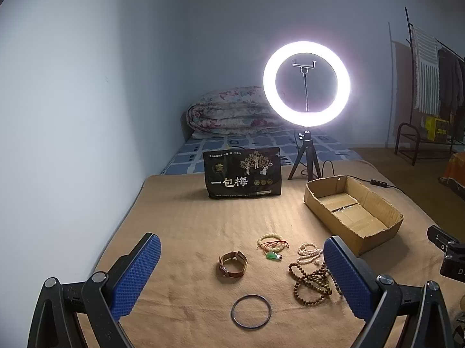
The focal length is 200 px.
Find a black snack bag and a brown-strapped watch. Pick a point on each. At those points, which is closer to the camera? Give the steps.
Black snack bag: at (242, 178), depth: about 61.6 cm
Brown-strapped watch: at (233, 264), depth: about 39.6 cm
Depths: 39.6 < 61.6
Answer: brown-strapped watch
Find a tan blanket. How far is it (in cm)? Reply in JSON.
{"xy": [181, 221], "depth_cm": 53.5}
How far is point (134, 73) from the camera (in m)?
0.62
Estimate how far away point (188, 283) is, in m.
0.35
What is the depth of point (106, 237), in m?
0.46
